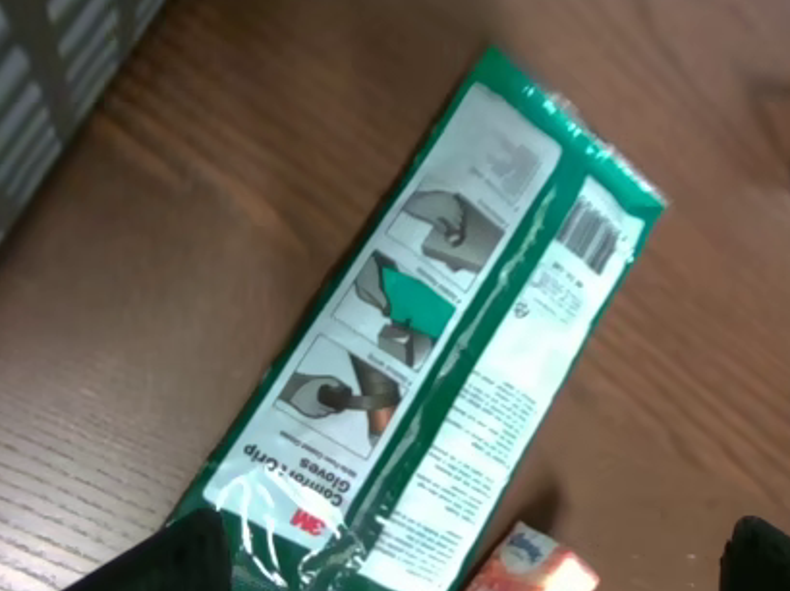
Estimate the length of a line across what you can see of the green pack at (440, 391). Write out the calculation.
Real size ≈ 13.5 cm
Edge pixels: (311, 305), (527, 449)
Apparent size = √((527 - 311)² + (449 - 305)²) = 260 px
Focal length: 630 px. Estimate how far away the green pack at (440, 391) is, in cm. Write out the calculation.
Distance = focal length · real size / apparent size = 630 · 13.5 / 260 = 32.7 cm
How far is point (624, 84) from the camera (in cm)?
37.8
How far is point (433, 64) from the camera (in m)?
0.328
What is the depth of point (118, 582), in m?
0.069
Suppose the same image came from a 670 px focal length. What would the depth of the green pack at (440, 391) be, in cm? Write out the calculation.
Distance = focal length · real size / apparent size = 670 · 13.5 / 260 = 34.8 cm
